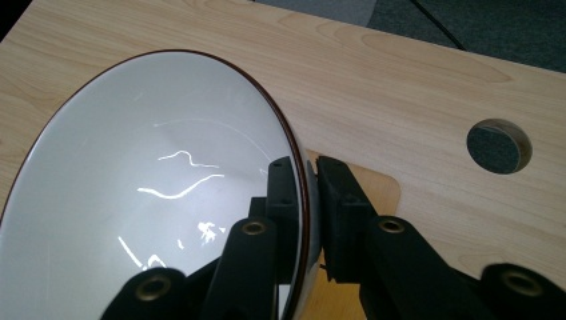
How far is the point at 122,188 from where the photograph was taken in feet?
0.565

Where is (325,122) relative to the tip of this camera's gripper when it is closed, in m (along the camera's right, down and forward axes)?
(0.031, -0.042, 0.160)

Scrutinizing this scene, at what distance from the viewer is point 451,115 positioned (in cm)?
26.0

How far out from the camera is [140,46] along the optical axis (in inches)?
12.64

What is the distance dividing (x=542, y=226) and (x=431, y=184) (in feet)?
0.279

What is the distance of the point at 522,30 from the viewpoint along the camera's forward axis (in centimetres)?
105.4

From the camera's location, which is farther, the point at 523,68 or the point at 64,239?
the point at 523,68

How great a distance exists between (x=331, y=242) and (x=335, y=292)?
17.0 centimetres

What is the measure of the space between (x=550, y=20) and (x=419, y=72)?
1221 millimetres

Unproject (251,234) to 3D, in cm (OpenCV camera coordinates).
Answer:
(-0.7, 1.7, 6.8)

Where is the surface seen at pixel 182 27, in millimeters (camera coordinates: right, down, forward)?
(-112, -148, 323)

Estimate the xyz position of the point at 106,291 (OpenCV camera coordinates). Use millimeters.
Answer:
(-97, 73, 159)

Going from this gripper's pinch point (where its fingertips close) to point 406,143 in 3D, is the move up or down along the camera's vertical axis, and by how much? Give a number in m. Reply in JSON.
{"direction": "up", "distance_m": 0.021}

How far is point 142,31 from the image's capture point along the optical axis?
327 mm

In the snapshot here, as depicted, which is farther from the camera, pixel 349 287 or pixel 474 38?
pixel 474 38

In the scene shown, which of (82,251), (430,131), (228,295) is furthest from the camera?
(430,131)

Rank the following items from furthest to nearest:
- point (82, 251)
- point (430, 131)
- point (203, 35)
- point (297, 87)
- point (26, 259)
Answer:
point (203, 35)
point (297, 87)
point (430, 131)
point (82, 251)
point (26, 259)

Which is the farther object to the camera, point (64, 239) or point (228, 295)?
point (64, 239)

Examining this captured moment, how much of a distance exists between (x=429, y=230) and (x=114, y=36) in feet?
1.250

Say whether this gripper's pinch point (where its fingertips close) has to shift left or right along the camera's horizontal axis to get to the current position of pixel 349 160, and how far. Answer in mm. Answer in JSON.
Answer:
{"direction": "right", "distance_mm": 50}

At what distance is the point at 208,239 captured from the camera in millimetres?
172

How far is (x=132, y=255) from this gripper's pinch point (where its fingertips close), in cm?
12.4

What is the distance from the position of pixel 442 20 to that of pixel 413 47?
103.9 centimetres

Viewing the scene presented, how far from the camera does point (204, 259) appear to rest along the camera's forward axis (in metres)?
0.169

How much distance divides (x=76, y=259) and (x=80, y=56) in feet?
0.877

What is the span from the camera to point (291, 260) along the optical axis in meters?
0.077

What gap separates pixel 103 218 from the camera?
16.9cm
